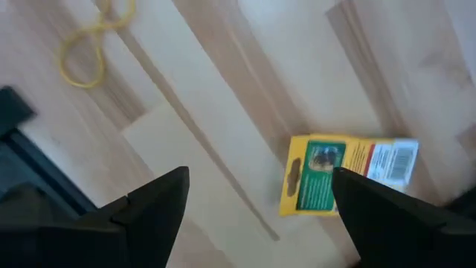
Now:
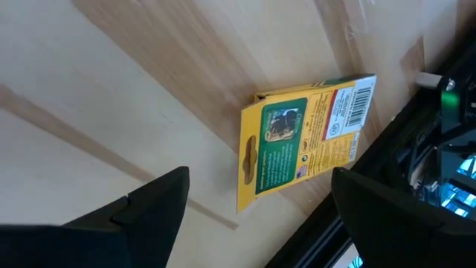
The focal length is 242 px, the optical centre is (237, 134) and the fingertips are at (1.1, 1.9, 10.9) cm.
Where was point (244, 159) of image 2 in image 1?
[288, 175]
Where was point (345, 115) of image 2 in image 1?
[385, 168]
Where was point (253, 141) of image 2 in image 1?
[298, 164]
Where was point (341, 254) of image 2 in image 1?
out of view
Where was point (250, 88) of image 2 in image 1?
[303, 127]
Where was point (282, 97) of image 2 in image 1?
[324, 137]
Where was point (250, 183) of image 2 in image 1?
[292, 196]
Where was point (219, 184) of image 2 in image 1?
[269, 193]
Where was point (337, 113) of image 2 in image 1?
[376, 163]
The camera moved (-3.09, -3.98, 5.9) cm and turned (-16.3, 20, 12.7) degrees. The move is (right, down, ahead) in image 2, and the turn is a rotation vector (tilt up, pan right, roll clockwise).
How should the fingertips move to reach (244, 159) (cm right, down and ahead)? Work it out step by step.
In image 1: (288, 175)
Lens distortion: small
Without the rotation = (288, 175) rotated by (16.3, -20, -12.7) degrees = (203, 103)
Parallax in y = 103 - 159 = -56 px
Pixels from centre = 103 - 134 = -31 px
Depth = (focal length * move down - pixels from centre * move ahead) / parallax = (242 * (-3.98) - (-31) * 5.9) / (-56) = (-963.16 - (-182.9)) / (-56) = -780.26 / (-56) = 13.9 cm
Right of the camera = (x - centre x) * depth / focal length = (244 - 237) * 13.9 / 242 = 0.4 cm
Down from the camera = (y - centre y) * depth / focal length = (159 - 134) * 13.9 / 242 = 1.4 cm
From the fingertips = (right, down, depth) - fingertips = (0.4, 1.4, 13.9) - (1.1, 1.9, 10.9) = (-0.7, -0.5, 3.0) cm
Between the fingers? no
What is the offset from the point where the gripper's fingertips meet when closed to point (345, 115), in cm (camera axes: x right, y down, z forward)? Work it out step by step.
In image 1: (385, 168)
Lens distortion: small
Without the rotation = (385, 168) rotated by (16.3, -20, -12.7) degrees = (284, 78)
Parallax in x = 284 - 345 = -61 px
Pixels from centre = 284 - 237 = 47 px
Depth = (focal length * move right - pixels from centre * move ahead) / parallax = (242 * (-3.09) - 47 * 5.9) / (-61) = (-747.78 - 277.3) / (-61) = -1025.08 / (-61) = 16.8 cm
Right of the camera = (x - centre x) * depth / focal length = (345 - 237) * 16.8 / 242 = 7.5 cm
Down from the camera = (y - centre y) * depth / focal length = (115 - 134) * 16.8 / 242 = -1.3 cm
From the fingertips = (right, down, depth) - fingertips = (7.5, -1.3, 16.8) - (1.1, 1.9, 10.9) = (6.4, -3.2, 5.9) cm
Between the fingers? no
